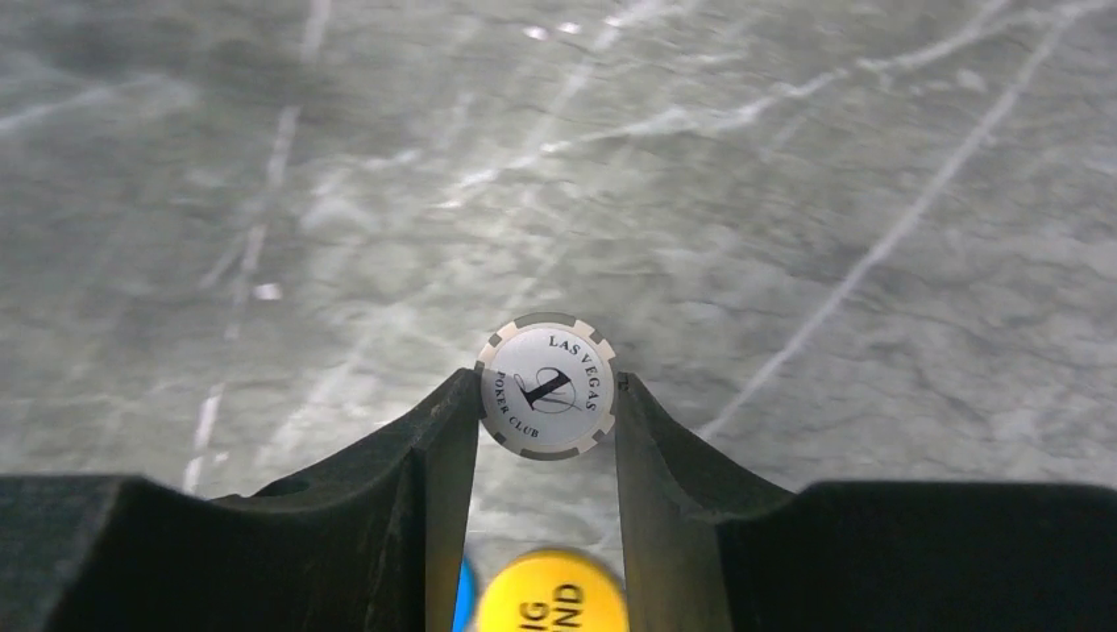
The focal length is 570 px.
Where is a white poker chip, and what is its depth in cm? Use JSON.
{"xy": [544, 361], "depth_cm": 14.9}
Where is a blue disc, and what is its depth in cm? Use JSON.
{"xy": [470, 591], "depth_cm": 19.3}
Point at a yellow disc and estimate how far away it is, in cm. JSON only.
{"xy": [552, 593], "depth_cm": 18.7}
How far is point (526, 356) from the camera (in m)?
0.149
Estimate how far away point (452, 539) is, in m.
0.110
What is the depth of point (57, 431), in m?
0.201
